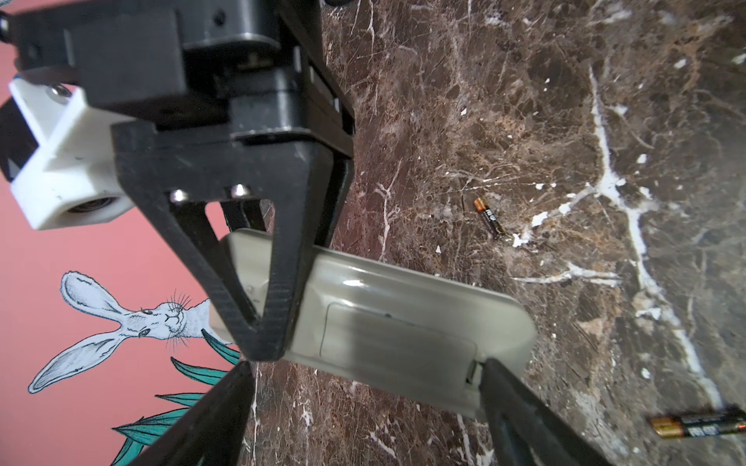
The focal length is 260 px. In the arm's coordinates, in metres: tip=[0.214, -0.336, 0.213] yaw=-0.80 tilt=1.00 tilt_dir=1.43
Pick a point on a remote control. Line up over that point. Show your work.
Remote control: at (403, 322)
Going straight down, the gripper lands at: (377, 371)
Gap right in the picture ≈ 0.012 m
Gap up in the picture ≈ 0.017 m
Picture right, in the arm's axes = (cos(yaw), sin(yaw)) = (cos(-0.80), sin(-0.80)) = (0.697, -0.717)
Picture up, in the arm's axes = (-sin(yaw), cos(yaw)) = (0.717, 0.697)
Move = gap right × picture right + gap up × picture up = 0.012 × (0.697, -0.717) + 0.017 × (0.717, 0.697) = (0.021, 0.003) m
Target = tip + move = (0.214, -0.336) + (0.021, 0.003) = (0.235, -0.333) m
Length of the move = √(0.021² + 0.003²) = 0.021 m
Lined up already (within 0.02 m)? 0.021 ≥ 0.02, so no
